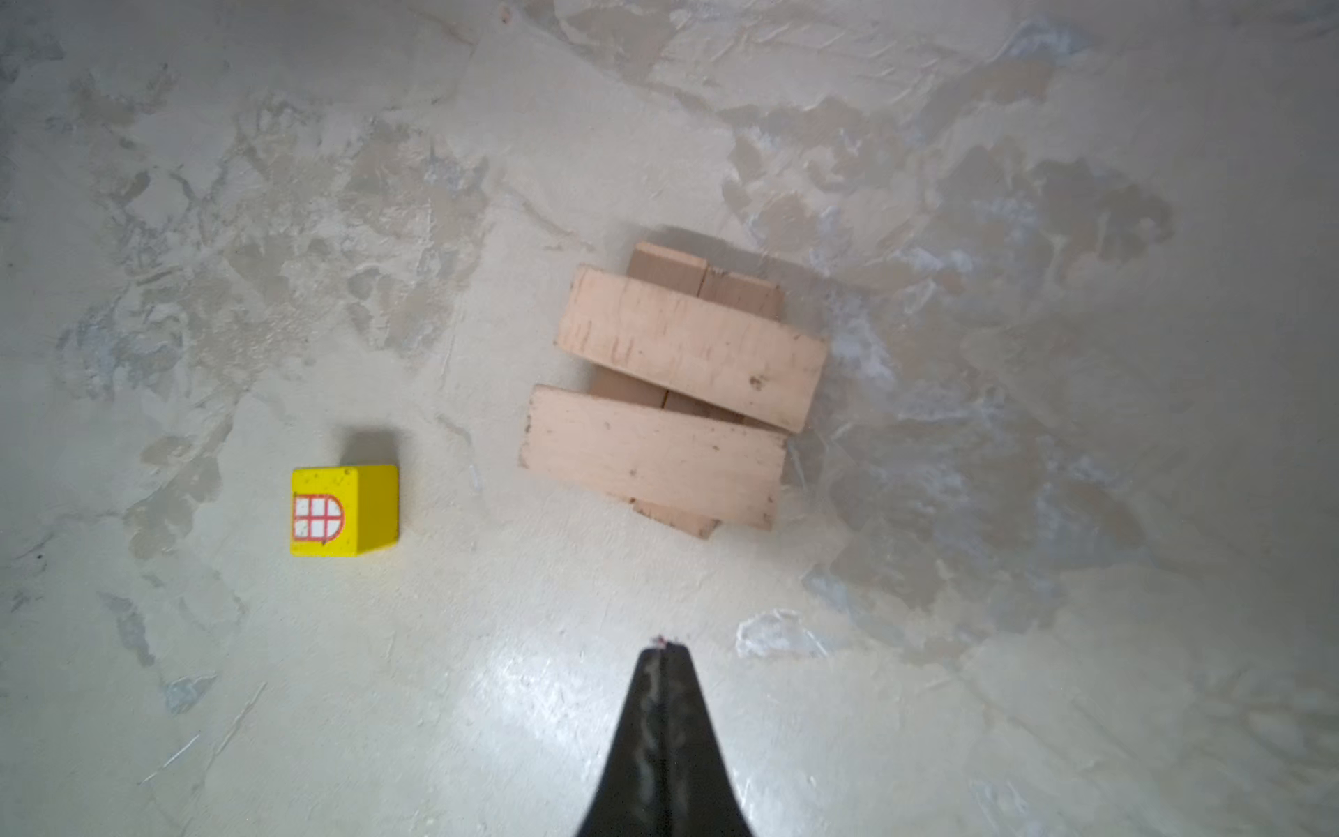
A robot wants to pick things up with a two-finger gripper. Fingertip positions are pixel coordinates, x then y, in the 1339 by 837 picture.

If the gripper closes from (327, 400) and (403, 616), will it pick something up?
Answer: Yes

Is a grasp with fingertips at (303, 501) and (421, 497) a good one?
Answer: Yes

